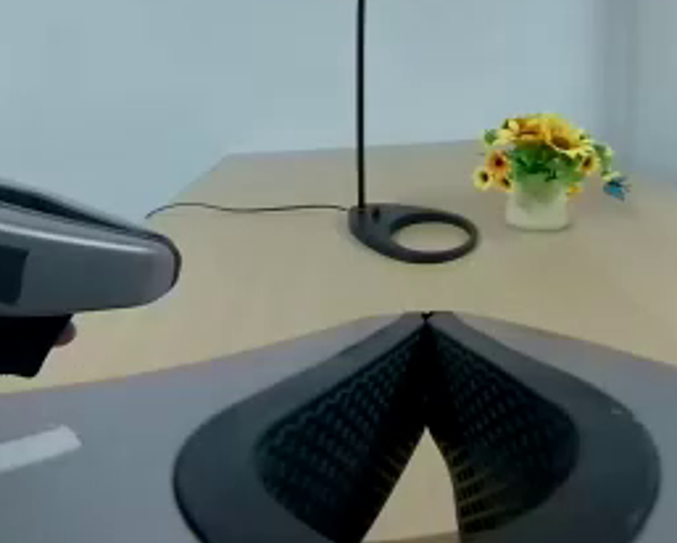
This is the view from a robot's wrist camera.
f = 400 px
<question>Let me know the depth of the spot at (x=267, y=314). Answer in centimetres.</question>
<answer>about 44.5 cm</answer>
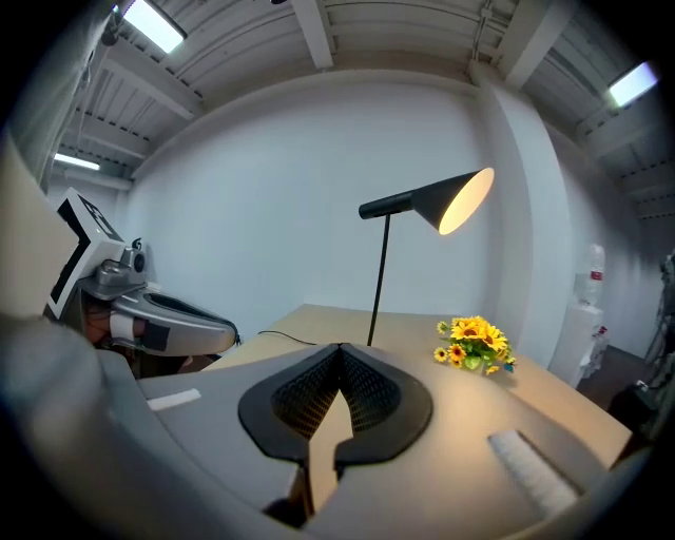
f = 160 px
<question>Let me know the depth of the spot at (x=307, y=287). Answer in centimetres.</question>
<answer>about 94.2 cm</answer>
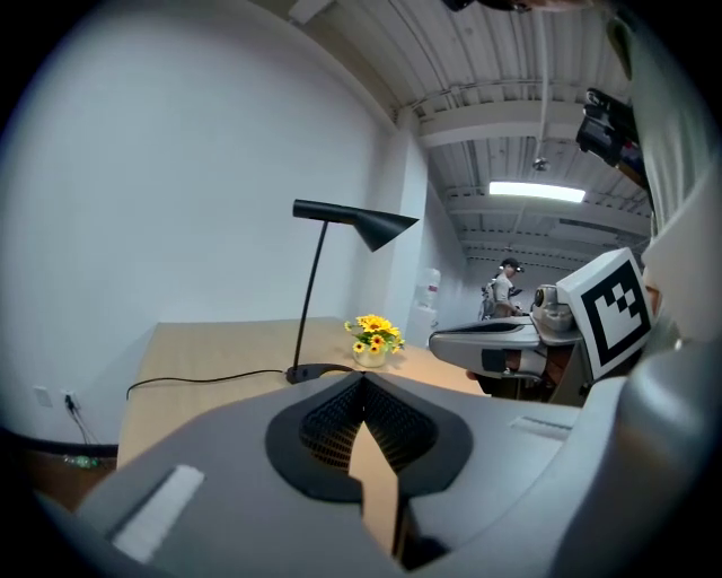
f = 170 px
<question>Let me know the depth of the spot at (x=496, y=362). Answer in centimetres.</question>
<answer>about 10.7 cm</answer>
